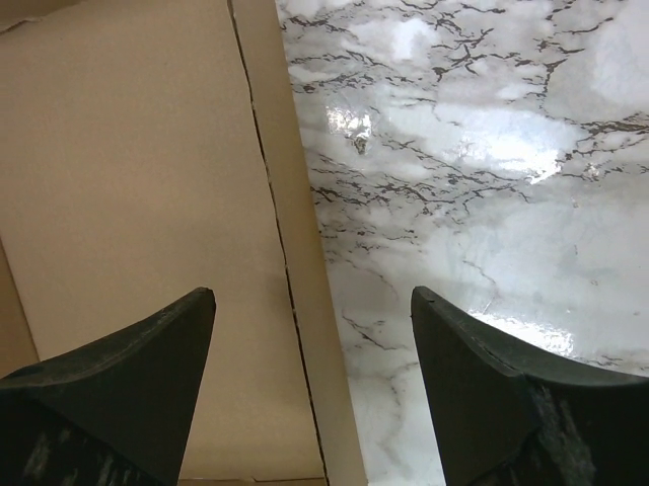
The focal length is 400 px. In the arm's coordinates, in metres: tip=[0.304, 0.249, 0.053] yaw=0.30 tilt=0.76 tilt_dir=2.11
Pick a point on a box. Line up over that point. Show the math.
Box: at (154, 182)
Where the gripper would land: (330, 276)
Gap right in the image ≈ -0.087 m
Gap up in the image ≈ 0.044 m
Image right, in the arm's axes = (cos(yaw), sin(yaw)) = (cos(0.30), sin(0.30)) = (0.955, 0.296)
Image up, in the arm's axes = (-sin(yaw), cos(yaw)) = (-0.296, 0.955)
Move = gap right × image right + gap up × image up = -0.087 × (0.955, 0.296) + 0.044 × (-0.296, 0.955) = (-0.096, 0.016) m
New position = tip + move = (0.304, 0.249) + (-0.096, 0.016) = (0.208, 0.265) m
Distance to move = √((-0.096)² + 0.016²) = 0.097 m
Already lined up (within 0.02 m)? 0.097 ≥ 0.02, so no
